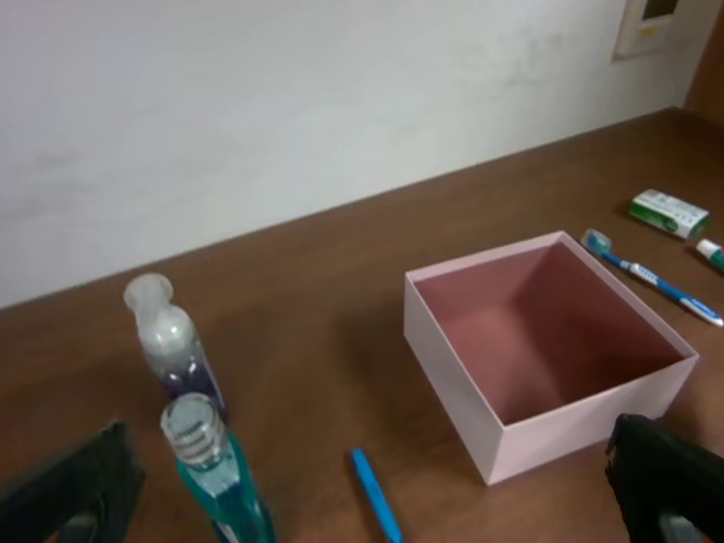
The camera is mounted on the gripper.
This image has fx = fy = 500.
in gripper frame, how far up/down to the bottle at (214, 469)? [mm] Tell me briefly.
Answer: The gripper should go 170 millimetres down.
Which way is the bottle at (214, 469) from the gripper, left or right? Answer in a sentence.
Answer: Relative to my fingers, the bottle at (214, 469) is on my left.
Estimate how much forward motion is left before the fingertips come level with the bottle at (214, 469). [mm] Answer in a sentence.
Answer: Projected onto the approach axis, the distance from the fingertips to the bottle at (214, 469) comes to 146 millimetres.
